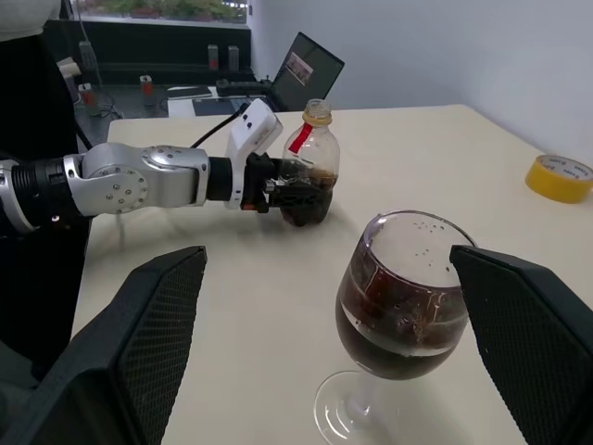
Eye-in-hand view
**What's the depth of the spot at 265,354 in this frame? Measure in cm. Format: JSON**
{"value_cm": 32.1}

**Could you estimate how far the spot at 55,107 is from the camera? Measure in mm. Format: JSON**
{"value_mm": 668}

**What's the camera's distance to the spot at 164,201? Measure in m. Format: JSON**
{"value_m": 0.367}

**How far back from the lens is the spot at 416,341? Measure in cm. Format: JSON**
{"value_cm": 17.5}

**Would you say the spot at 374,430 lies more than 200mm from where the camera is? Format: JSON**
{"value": true}

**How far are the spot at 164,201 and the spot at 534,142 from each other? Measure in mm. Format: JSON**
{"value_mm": 798}

